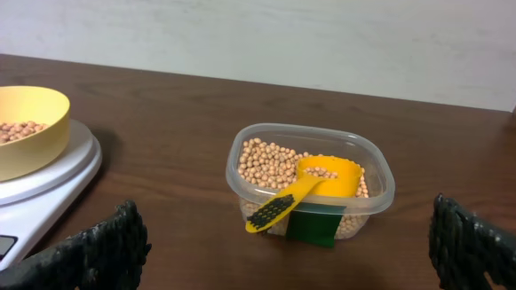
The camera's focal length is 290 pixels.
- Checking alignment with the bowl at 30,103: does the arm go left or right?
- The lateral correction needed for the bowl at 30,103 is to the left.
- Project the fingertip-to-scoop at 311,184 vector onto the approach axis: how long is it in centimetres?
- In the gripper's forward direction, the gap from the tips to the scoop at 311,184 measures 13.2 cm.
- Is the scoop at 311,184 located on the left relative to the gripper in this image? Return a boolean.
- false
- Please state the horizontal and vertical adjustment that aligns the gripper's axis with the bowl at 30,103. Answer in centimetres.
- To line the gripper up with the bowl at 30,103 in its own frame, it should move 27.4 cm to the left and 3.2 cm down.
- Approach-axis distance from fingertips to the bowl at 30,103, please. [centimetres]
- Only counting the approach direction, the bowl at 30,103 is forward of the fingertip plane by 21.9 cm.
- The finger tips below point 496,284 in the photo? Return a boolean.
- False.
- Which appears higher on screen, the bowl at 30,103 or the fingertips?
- The bowl at 30,103 is higher in the photo.
